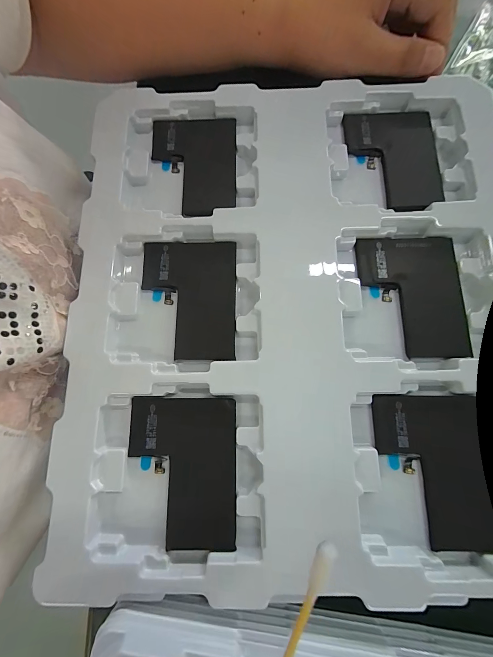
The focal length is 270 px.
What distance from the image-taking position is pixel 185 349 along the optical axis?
0.17m

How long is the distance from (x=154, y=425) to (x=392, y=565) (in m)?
0.14

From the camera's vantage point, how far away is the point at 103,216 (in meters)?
0.18

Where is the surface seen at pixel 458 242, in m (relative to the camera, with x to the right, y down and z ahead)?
(0.139, -0.057, 0.179)

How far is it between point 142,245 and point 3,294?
0.08 metres

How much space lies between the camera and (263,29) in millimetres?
192

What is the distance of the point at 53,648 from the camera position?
0.39m

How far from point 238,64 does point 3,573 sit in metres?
0.37

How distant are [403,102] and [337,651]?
0.33 m

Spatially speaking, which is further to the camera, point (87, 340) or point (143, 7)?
point (143, 7)

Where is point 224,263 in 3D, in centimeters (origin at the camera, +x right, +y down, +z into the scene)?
(-1.5, -4.3, 18.1)

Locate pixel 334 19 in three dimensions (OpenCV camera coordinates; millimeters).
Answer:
(58, -204, 180)

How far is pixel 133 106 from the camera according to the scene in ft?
0.65

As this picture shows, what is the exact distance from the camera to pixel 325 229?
175 millimetres

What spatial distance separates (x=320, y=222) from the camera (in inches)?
6.91

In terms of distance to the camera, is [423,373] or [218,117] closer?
[423,373]

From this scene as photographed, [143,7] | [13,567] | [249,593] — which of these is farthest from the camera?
[143,7]

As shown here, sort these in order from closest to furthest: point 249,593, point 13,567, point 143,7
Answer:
point 249,593, point 13,567, point 143,7

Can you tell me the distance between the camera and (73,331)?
16.3 centimetres

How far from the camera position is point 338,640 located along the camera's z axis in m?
0.13

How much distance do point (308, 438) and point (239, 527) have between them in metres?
0.06

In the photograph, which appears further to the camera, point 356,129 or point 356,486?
point 356,129

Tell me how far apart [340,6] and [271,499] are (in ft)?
1.00
